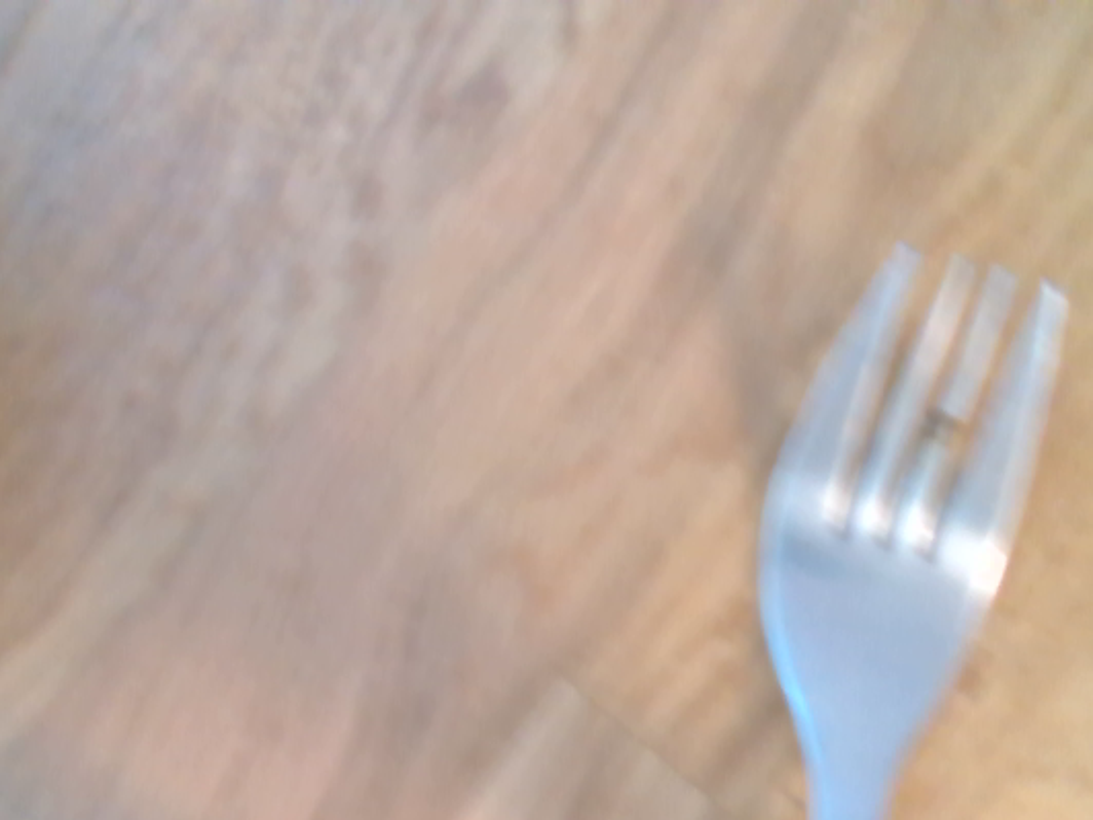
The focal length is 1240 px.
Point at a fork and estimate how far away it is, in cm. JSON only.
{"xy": [890, 525], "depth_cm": 17.3}
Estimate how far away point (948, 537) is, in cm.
17.3
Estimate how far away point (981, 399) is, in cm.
17.5
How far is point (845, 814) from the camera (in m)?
0.169
